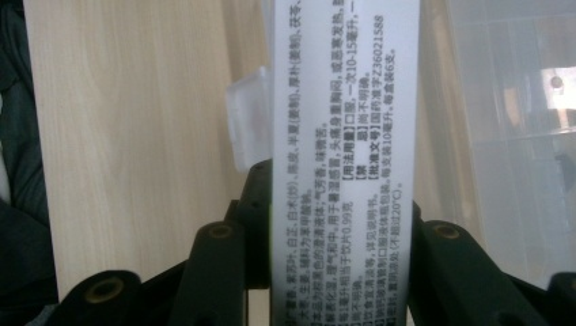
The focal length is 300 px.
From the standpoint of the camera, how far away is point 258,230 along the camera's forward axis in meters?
0.08

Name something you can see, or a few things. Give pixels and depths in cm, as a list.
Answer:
- printed box (343, 136): 6.4 cm

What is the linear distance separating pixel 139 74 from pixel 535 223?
43.9cm

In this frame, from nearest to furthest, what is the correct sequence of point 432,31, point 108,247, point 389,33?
point 389,33 → point 108,247 → point 432,31

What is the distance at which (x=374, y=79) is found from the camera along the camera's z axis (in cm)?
6.3

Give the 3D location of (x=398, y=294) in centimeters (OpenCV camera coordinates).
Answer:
(2.6, 3.1, 6.9)

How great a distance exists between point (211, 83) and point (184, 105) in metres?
0.03

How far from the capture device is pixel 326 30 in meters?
0.06

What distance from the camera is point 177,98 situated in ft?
0.92

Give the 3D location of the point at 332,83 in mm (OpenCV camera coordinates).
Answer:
(9, -17, 63)

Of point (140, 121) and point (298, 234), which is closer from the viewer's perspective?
point (298, 234)

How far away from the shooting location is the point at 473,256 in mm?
64

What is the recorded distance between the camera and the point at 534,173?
318 mm

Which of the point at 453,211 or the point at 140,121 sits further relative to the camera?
the point at 453,211

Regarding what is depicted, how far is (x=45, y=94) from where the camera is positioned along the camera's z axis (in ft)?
0.87

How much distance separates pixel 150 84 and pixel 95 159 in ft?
0.28

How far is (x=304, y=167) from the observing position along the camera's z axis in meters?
0.07

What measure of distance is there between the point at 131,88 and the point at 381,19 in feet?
0.90
